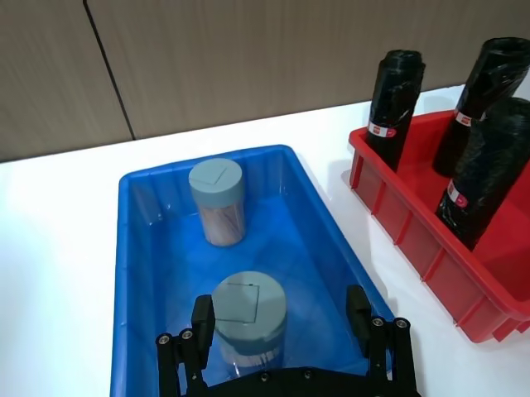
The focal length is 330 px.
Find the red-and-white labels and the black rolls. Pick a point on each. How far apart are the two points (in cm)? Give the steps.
Red-and-white labels: at (379, 128), depth ≈ 33.2 cm
Black rolls: at (396, 91), depth ≈ 29.6 cm
Gap in the image plane ≈ 2.7 cm
Depth gap = 33.2 - 29.6 = 3.6 cm
Straight-line distance = sqrt(gap in the image plane^2 + depth gap^2) = sqrt(2.7^2 + 3.6^2) = 4.5 cm
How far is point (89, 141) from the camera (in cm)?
48.5
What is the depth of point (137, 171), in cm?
32.4
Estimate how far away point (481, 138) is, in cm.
22.4
